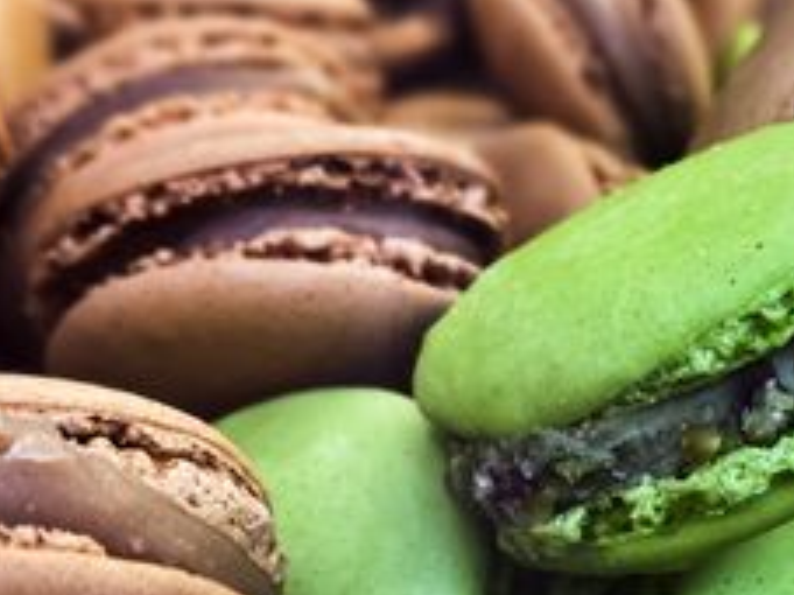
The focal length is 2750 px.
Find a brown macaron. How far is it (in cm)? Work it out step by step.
Pixel: (253, 257)
Edge pixels: (26, 292), (501, 222)
Span in pixels = √((501 − 26)² + (292 − 222)²) = 480 px
Actual span ≈ 4.5 cm
Depth = focal length × actual span ÷ span in pixels = 2750 × 4.5 ÷ 480 = 25.8 cm
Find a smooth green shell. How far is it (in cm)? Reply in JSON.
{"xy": [683, 274], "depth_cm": 21.8}
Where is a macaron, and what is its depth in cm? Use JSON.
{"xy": [718, 344], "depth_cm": 21.7}
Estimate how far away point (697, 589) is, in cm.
22.7
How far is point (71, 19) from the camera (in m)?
0.340
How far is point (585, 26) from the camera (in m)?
0.336
